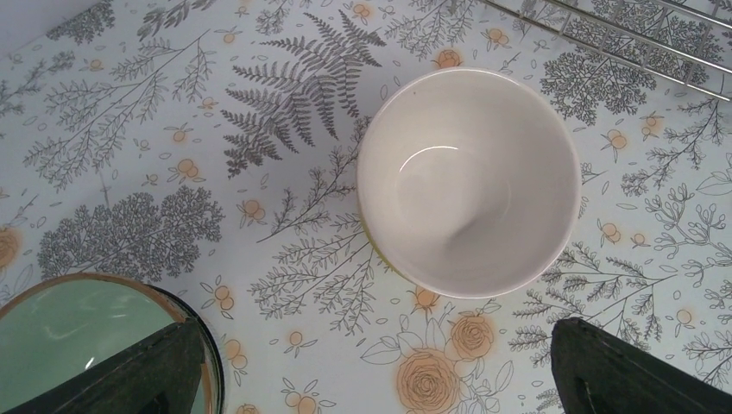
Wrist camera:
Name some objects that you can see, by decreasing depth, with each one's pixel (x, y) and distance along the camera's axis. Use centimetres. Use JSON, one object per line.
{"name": "metal wire rack", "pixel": [694, 59], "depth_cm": 27.9}
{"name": "white bowl", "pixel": [468, 179], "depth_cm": 23.7}
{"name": "green plate", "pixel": [56, 330], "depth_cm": 18.4}

